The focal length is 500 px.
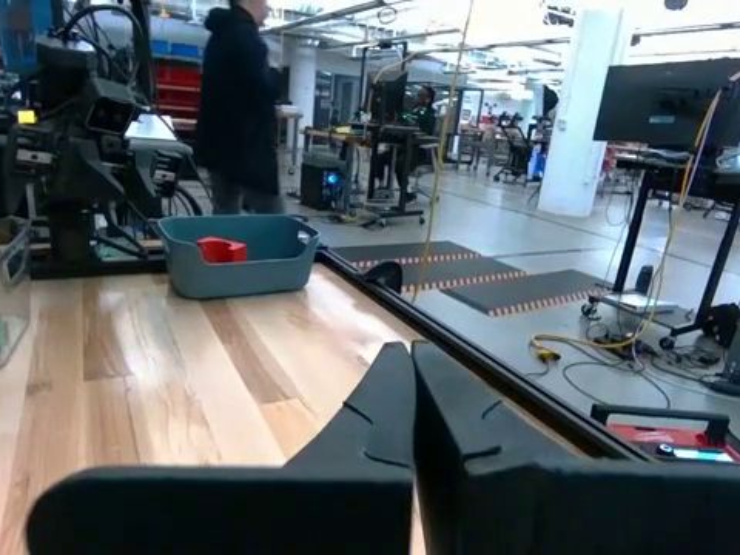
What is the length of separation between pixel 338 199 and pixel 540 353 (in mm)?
3540

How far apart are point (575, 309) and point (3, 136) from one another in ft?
11.337

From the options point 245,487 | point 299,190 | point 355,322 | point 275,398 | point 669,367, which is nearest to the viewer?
point 245,487

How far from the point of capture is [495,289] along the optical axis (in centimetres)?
380.7

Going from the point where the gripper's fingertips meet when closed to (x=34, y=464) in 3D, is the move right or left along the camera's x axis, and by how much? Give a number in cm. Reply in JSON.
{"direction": "left", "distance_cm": 23.5}

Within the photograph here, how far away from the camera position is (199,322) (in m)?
0.568

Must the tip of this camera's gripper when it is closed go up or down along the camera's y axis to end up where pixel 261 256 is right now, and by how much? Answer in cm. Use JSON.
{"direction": "up", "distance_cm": 5.2}

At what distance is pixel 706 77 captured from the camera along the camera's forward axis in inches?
105.91

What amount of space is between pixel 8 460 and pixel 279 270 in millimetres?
388

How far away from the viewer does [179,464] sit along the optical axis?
0.345m

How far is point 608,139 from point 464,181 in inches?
129.09

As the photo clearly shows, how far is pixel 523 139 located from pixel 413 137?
163.1 centimetres

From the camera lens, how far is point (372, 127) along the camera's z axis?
17.526 feet

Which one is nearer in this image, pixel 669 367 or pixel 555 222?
pixel 669 367

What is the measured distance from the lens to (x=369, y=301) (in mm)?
690

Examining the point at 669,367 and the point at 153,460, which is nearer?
the point at 153,460

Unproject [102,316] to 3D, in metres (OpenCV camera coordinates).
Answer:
(-0.305, 0.045, 0.554)

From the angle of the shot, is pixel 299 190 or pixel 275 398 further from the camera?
pixel 299 190

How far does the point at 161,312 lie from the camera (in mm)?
584

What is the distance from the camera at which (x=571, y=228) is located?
18.859ft

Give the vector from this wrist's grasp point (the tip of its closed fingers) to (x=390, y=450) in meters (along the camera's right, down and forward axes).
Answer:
(-0.004, 0.003, -0.046)

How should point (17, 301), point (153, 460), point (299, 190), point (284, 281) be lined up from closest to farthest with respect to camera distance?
point (153, 460), point (17, 301), point (284, 281), point (299, 190)

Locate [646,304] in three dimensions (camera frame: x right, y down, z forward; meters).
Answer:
(1.797, 0.176, 3.302)

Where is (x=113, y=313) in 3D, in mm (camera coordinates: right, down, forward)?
(-298, 42, 566)

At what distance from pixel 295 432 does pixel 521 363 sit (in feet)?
8.057

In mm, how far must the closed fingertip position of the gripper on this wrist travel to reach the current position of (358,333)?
481

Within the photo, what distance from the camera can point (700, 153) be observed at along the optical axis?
274.0 centimetres
